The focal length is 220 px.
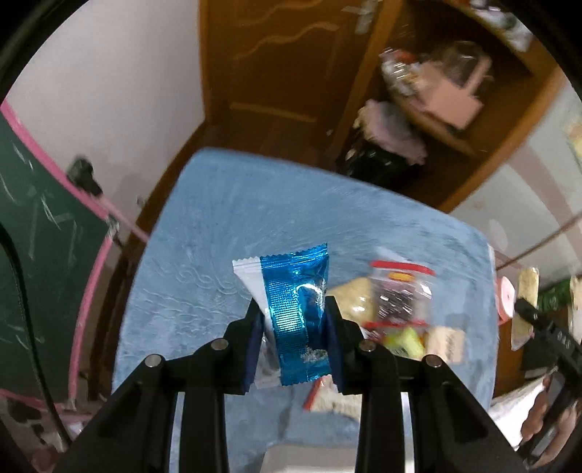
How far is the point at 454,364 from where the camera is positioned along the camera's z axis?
254 millimetres

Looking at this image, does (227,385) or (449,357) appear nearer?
(227,385)

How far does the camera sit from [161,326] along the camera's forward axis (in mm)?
230

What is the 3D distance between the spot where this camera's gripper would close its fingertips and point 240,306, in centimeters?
14.3

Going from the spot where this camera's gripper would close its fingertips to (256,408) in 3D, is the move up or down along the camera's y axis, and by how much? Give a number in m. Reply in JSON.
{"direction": "down", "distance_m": 0.150}

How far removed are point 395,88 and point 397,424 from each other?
0.867 m

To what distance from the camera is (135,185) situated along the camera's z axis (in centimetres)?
79.6

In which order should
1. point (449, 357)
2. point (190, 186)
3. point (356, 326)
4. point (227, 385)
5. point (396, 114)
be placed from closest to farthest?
point (227, 385), point (356, 326), point (449, 357), point (190, 186), point (396, 114)

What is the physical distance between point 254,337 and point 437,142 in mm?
1001

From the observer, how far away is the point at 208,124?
4.069 ft

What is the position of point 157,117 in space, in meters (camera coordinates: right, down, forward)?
(-0.587, -0.584, 0.748)

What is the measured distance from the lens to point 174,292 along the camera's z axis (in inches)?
9.84

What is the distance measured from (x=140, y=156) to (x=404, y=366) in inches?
42.05

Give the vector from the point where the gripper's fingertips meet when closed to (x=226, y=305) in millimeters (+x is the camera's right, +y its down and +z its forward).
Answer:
(-75, 34, 124)

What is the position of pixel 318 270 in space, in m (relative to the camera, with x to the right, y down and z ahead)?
(0.014, 0.010, 0.107)

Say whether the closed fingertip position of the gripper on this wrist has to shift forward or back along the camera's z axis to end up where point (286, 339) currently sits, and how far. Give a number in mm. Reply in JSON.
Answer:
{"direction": "back", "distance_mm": 27}

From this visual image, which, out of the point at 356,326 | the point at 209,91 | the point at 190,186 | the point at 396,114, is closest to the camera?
the point at 356,326

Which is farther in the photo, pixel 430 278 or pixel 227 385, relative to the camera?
pixel 430 278

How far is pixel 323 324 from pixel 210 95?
140.2cm

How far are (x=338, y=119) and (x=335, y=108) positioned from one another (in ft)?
0.249

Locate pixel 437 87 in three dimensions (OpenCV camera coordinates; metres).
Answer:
(0.470, -0.511, 0.452)

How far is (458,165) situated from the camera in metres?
0.580

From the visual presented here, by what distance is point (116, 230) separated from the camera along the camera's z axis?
1.289 ft

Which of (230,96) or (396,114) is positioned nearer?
(396,114)

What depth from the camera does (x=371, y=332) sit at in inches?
9.47

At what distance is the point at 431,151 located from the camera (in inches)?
29.44

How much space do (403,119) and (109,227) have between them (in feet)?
3.749
